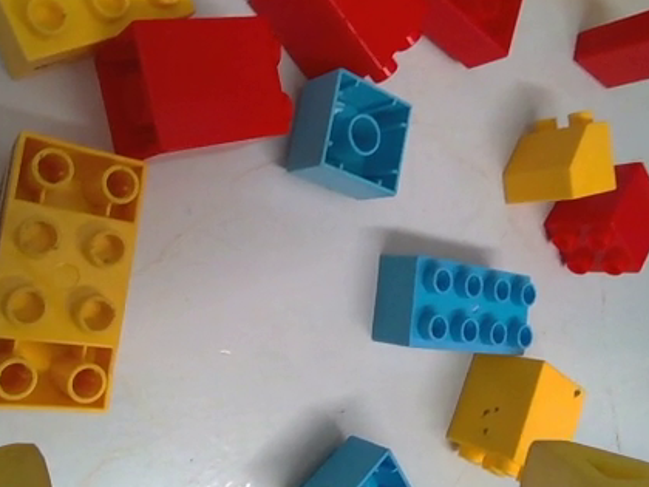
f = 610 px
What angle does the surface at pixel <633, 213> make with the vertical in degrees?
89
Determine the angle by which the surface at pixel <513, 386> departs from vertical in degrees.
2
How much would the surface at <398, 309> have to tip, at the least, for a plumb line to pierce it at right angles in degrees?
89
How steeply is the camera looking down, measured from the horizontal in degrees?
53
